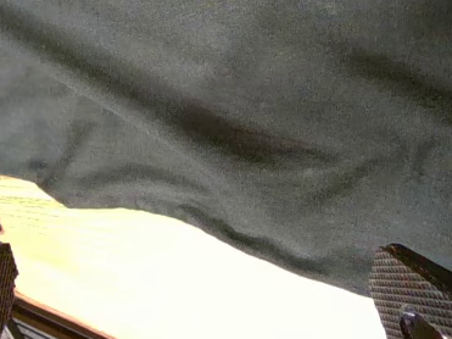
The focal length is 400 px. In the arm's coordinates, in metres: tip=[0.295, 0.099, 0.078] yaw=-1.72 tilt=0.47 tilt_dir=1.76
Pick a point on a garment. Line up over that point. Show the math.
Garment: at (284, 73)
Where the gripper would land: (286, 99)
Offset right in the picture ≈ -0.003 m
Offset up in the picture ≈ 0.011 m
Picture right, in the arm's axes = (cos(yaw), sin(yaw)) = (cos(-1.72), sin(-1.72)) = (-0.149, -0.989)
Picture up, in the arm's axes = (-sin(yaw), cos(yaw)) = (0.989, -0.149)
Move = offset right × picture right + offset up × picture up = -0.003 × (-0.149, -0.989) + 0.011 × (0.989, -0.149) = (0.011, 0.001) m
Target = tip + move = (0.295, 0.099) + (0.011, 0.001) = (0.306, 0.100) m
Distance to move = √(0.011² + 0.001²) = 0.011 m
Lined up before moving (within 0.02 m)? 0.011 < 0.02, so yes
